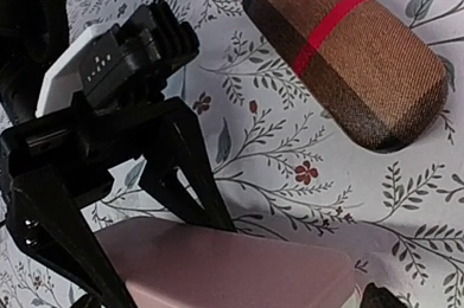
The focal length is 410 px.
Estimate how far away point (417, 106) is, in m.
0.17
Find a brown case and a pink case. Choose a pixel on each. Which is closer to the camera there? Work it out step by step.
Brown case: at (362, 63), depth ≈ 18.6 cm
Pink case: at (254, 296), depth ≈ 14.1 cm
Compare the depths: 14.1 < 18.6
Closer: pink case
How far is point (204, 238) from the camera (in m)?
0.20
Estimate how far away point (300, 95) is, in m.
0.25
